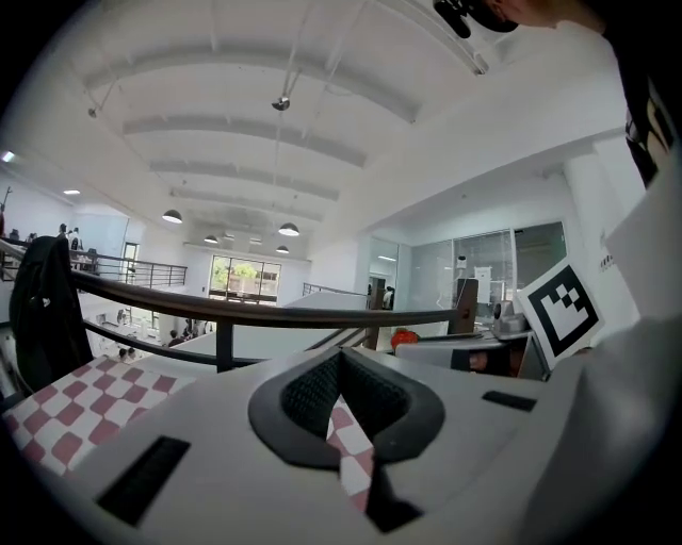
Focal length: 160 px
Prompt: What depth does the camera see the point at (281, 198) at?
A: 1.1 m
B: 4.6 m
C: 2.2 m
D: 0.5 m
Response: B

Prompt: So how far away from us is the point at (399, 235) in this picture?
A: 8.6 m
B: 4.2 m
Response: B

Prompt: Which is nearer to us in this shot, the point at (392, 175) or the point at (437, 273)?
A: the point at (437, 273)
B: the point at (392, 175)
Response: B

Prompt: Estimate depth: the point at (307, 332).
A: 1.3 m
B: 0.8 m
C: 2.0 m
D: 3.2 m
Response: C

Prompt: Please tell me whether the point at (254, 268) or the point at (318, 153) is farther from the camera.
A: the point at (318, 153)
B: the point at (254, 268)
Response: B

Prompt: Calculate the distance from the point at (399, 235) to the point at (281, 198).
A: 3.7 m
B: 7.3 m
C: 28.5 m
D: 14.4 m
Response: A

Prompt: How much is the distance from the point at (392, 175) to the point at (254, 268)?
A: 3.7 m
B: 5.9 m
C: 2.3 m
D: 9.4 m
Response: B

